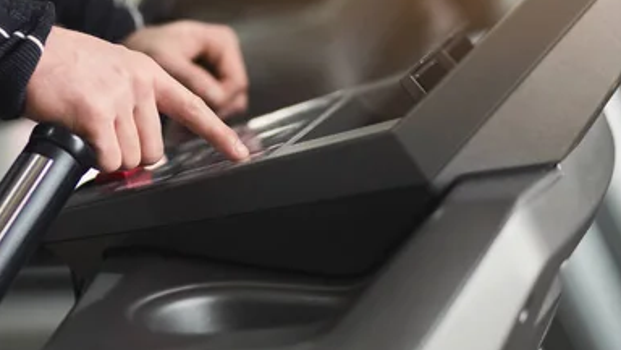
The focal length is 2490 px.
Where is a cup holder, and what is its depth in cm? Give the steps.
Location: (238, 308)
Edges: (131, 315), (348, 300)
Apparent size = sqrt((348 - 131)**2 + (315 - 300)**2) = 218 px
Physical size ~ 16.0 cm
Distance from the camera = focal length * physical size / apparent size = 2490 * 16.0 / 218 = 182.8 cm
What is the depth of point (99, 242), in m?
1.97
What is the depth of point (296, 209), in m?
1.80
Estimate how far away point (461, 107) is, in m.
1.74
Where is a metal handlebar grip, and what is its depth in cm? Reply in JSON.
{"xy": [12, 222], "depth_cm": 180.3}
